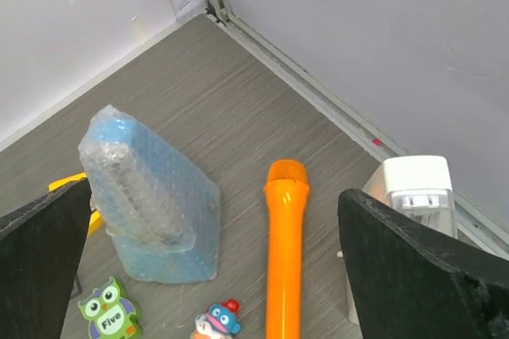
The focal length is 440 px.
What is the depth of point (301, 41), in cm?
58.3
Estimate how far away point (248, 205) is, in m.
0.513
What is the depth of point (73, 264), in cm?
13.4
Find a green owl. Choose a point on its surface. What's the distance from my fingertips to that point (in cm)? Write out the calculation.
Where the fingertips would meet: at (211, 196), depth ≈ 14.9 cm
Green owl: at (111, 312), depth ≈ 46.6 cm
Ahead = object depth - fingertip depth = 46.6 - 14.9 = 31.7 cm
Right of the fingertips ≈ -11.3 cm
Down from the fingertips ≈ 15.9 cm
Straight-line distance = √(ahead² + right² + down²) = √(31.7² + (-11.3)² + 15.9²) = 37.2 cm
